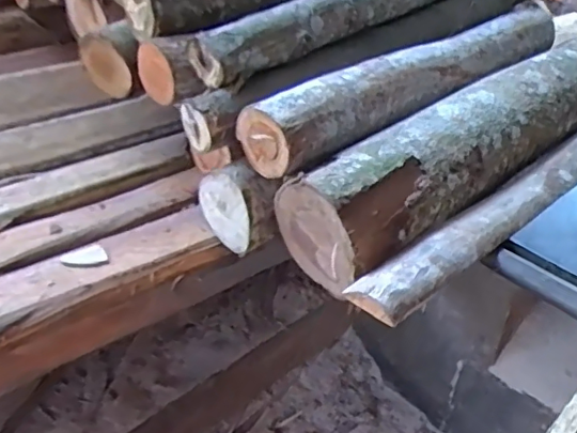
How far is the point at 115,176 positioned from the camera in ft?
4.718

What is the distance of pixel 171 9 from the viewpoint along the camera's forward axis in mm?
1251

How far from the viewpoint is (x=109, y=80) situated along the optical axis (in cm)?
140.9

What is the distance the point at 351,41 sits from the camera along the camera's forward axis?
1.352 m

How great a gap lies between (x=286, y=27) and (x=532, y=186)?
60.8 centimetres

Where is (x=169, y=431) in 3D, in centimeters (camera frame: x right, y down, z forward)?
(-25.3, 47.4, 138.9)

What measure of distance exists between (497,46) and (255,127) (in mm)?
756

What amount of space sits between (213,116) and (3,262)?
47.7 cm

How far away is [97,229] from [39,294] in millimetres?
215

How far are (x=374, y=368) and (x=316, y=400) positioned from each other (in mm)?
194

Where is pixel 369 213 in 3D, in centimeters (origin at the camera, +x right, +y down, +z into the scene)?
(14.2, -0.5, 102.8)

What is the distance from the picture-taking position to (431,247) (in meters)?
1.047

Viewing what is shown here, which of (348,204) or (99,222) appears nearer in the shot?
(348,204)

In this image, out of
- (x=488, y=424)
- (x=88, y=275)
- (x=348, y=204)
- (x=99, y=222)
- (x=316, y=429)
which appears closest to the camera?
(x=348, y=204)

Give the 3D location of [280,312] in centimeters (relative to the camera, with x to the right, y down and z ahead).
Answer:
(-1.3, 24.7, 156.6)

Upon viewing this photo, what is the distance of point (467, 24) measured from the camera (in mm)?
1540

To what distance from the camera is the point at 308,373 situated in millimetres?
1665

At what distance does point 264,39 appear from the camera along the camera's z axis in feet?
3.838

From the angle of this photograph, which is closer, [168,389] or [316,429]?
[168,389]

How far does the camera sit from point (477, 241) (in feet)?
3.483

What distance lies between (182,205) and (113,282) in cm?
25.9

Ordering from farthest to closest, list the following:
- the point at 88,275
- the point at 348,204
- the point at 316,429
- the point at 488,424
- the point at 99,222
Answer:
the point at 316,429
the point at 488,424
the point at 99,222
the point at 88,275
the point at 348,204

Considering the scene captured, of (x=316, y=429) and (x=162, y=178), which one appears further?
(x=316, y=429)
